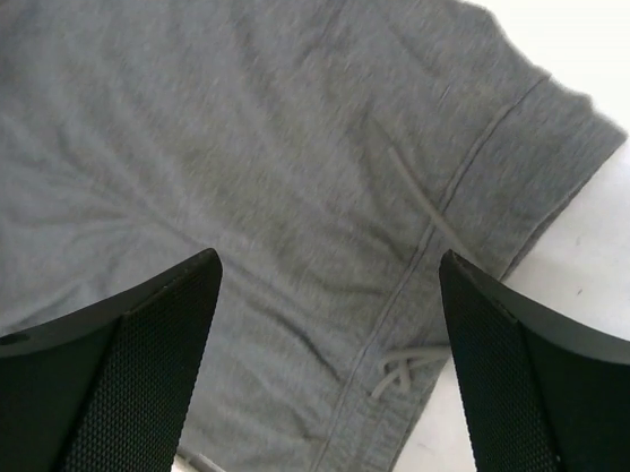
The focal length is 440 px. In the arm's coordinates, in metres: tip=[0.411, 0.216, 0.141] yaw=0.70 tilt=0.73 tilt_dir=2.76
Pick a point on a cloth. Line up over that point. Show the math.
Cloth: pixel (200, 87)
Spot straight below the gripper: (420, 186)
Offset right in the image ≈ -0.155 m
Offset up in the image ≈ 0.055 m
Image right, in the arm's axes = (cos(yaw), sin(yaw)) = (cos(0.70), sin(0.70)) = (0.765, 0.644)
Image up, in the arm's axes = (-sin(yaw), cos(yaw)) = (-0.644, 0.765)
Move = offset right × image right + offset up × image up = -0.155 × (0.765, 0.644) + 0.055 × (-0.644, 0.765) = (-0.154, -0.058) m
Goal = tip + move = (0.411, 0.216) + (-0.154, -0.058) = (0.257, 0.158) m
Length of the move = √((-0.154)² + (-0.058)²) = 0.165 m
Lined up before the move (within 0.02 m)? 0.165 ≥ 0.02, so no
